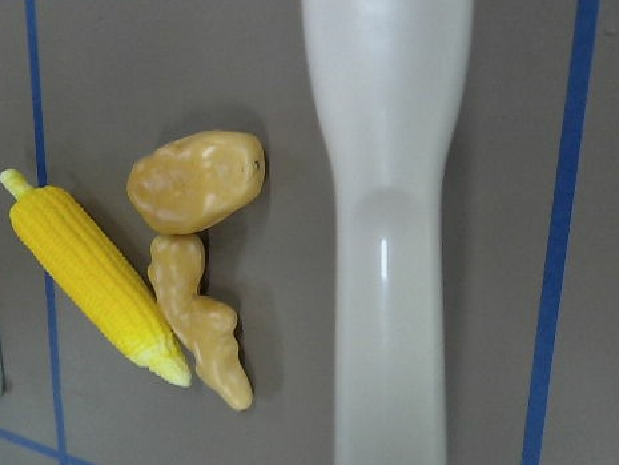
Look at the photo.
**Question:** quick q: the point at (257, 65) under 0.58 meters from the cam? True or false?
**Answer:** true

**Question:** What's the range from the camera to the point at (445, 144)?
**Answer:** 0.159 meters

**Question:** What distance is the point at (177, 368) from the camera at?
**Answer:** 0.437 meters

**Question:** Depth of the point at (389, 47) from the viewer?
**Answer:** 0.150 meters

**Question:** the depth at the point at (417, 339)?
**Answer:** 0.142 meters

